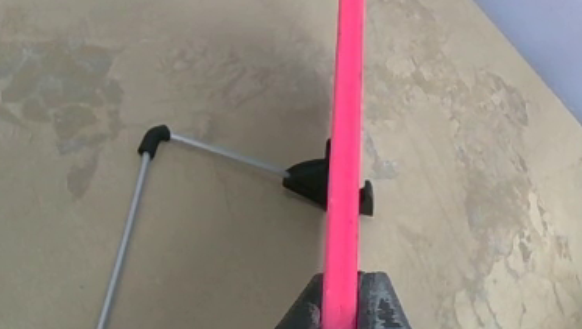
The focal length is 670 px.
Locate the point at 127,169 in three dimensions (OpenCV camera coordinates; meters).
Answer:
(-0.098, 0.003, 0.428)

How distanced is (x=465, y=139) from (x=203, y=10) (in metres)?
0.28

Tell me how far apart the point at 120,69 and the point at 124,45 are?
0.86 inches

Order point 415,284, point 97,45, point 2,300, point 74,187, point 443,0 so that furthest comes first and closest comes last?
1. point 443,0
2. point 415,284
3. point 97,45
4. point 74,187
5. point 2,300

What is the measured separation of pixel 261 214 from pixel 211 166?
4.6 cm

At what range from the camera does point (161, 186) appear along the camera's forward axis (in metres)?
0.43

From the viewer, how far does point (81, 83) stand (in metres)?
0.44

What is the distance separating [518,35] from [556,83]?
0.266ft

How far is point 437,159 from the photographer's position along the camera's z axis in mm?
604

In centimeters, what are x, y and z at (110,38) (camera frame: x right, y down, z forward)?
(-11.9, -8.5, 47.4)

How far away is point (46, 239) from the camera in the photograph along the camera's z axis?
0.38 m

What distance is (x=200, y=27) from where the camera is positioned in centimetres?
52.5

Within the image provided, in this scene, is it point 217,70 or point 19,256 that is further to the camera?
point 217,70

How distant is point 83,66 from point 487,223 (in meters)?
0.36

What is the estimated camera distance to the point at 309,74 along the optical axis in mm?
568

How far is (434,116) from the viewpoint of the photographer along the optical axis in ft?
2.09

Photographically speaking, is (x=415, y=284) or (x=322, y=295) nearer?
(x=322, y=295)

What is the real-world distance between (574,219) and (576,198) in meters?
0.04

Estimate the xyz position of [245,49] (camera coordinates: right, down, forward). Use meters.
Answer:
(-0.034, -0.091, 0.541)

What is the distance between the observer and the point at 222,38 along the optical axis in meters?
0.53

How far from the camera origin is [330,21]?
0.62 metres

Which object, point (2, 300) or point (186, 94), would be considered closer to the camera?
point (2, 300)

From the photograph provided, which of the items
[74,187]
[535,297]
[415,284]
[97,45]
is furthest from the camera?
[535,297]
